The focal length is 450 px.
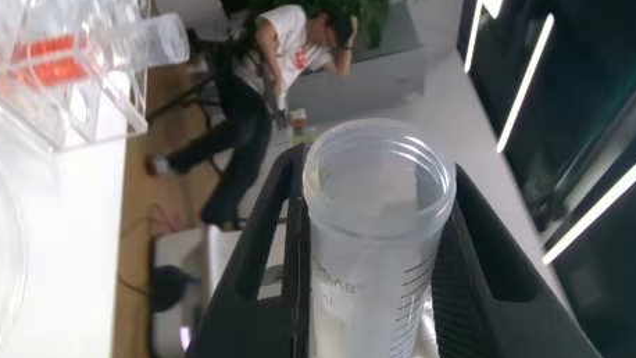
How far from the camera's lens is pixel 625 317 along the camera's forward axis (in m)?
3.90

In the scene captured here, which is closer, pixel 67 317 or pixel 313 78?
pixel 67 317

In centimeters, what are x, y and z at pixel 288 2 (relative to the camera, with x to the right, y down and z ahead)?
(-17.7, -106.9, 273.9)

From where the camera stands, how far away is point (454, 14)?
12.595 ft

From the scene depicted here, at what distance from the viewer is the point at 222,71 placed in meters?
2.54

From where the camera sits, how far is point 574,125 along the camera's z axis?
13.222 ft

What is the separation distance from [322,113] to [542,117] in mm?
2239

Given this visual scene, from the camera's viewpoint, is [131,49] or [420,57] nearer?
[131,49]

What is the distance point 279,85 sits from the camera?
250.8cm

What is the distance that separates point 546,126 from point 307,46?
2.84 m

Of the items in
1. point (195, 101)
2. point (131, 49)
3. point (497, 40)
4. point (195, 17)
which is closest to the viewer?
point (131, 49)

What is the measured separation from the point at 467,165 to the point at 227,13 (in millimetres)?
2114

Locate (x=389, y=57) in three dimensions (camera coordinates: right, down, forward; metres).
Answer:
(0.530, -0.892, 3.312)

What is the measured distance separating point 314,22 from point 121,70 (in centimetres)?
252.8

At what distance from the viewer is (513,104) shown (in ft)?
15.11

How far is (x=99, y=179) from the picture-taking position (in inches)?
15.40

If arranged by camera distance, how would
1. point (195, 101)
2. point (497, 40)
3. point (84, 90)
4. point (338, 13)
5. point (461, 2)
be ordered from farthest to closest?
point (497, 40) > point (461, 2) > point (195, 101) > point (338, 13) > point (84, 90)

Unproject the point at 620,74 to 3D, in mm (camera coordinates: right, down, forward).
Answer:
(2394, -830, 3479)

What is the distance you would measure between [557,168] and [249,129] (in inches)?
131.35

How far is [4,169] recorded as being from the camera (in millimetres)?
285

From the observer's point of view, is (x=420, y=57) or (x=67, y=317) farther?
(x=420, y=57)

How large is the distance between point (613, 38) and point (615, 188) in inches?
48.30

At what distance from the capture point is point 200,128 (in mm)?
3325
